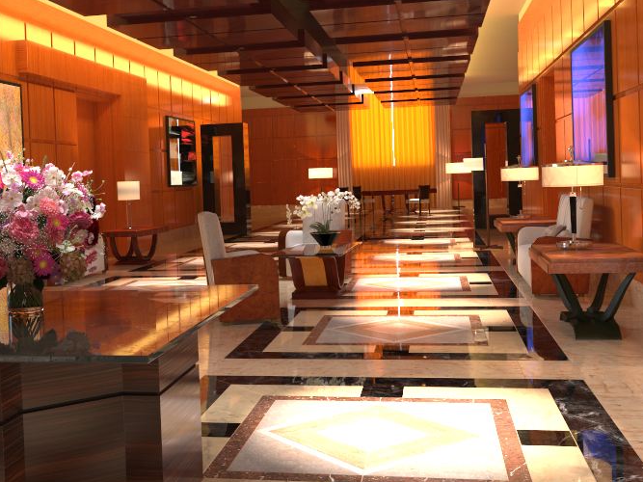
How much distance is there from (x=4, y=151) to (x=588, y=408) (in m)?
8.05

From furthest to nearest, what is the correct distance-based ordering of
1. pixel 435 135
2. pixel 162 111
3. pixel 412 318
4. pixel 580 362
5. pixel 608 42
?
pixel 435 135, pixel 162 111, pixel 608 42, pixel 412 318, pixel 580 362

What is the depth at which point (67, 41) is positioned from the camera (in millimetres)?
12337

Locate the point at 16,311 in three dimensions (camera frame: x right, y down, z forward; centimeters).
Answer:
(-121, 28, 332)

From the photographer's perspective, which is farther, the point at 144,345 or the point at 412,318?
the point at 412,318

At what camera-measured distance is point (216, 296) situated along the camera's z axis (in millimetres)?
3685

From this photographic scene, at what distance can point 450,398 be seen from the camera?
15.8 ft

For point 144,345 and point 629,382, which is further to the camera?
point 629,382

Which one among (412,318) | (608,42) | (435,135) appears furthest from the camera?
(435,135)

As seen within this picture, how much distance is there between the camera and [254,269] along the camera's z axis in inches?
286

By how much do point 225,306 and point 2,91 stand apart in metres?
8.02

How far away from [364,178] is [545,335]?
77.8 feet

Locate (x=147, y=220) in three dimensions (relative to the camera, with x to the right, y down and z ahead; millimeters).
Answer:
(-3158, -374, 15369)

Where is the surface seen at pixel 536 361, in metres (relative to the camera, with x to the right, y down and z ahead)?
(1.38, 0.77, 5.67)

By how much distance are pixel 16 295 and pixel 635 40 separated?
5618mm

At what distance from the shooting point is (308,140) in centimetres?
3029

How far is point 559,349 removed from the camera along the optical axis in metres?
6.04

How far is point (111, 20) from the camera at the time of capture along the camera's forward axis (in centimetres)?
1072

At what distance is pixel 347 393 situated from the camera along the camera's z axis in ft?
16.3

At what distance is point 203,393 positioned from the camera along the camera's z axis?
5016 mm

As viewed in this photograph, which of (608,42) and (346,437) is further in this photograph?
(608,42)

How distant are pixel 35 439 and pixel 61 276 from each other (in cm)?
66

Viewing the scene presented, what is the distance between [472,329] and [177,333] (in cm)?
439
